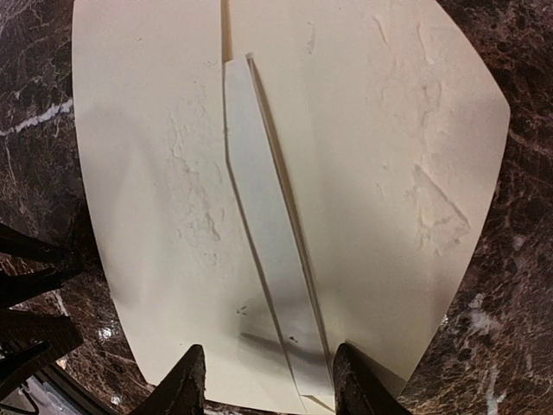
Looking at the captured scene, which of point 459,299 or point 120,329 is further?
point 120,329

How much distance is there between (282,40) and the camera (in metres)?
0.084

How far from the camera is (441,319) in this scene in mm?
85

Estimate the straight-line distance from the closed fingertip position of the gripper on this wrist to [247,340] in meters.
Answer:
0.018

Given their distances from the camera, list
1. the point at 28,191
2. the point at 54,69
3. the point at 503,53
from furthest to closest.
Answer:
the point at 28,191
the point at 54,69
the point at 503,53

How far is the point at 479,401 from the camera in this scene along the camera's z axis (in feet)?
0.272

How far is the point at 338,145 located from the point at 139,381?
0.168 meters

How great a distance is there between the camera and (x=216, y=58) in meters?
0.093

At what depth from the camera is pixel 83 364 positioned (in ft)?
0.551

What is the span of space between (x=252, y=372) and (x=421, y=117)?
11.5cm

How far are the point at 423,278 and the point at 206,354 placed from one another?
0.095 m

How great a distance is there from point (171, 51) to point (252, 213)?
69 millimetres

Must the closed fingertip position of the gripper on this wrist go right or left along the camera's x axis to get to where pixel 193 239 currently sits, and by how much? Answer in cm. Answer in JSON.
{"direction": "left", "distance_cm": 2.9}

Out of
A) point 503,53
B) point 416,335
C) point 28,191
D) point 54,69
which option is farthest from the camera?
point 28,191

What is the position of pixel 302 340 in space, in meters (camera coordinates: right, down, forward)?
(0.013, 0.048, 0.101)

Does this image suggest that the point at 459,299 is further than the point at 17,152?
No

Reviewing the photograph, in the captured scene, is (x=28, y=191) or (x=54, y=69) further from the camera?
(x=28, y=191)

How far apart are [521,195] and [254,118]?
0.299ft

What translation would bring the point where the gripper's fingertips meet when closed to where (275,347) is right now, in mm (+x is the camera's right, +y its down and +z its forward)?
(2, 2, 12)

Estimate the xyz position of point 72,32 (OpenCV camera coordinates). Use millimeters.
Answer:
(-109, -97, 119)

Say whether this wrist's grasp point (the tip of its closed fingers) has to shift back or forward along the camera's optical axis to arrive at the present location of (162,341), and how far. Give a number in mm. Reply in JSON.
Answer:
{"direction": "forward", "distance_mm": 34}

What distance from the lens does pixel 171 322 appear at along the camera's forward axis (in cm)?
12.3

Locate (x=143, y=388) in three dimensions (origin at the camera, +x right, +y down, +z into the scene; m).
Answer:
(-0.075, 0.109, 0.145)

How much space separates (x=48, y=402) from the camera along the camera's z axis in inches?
8.69

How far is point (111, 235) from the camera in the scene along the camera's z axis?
12.7 centimetres

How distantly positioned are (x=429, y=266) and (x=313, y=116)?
6.0 centimetres

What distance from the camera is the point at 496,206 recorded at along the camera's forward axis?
0.074 metres
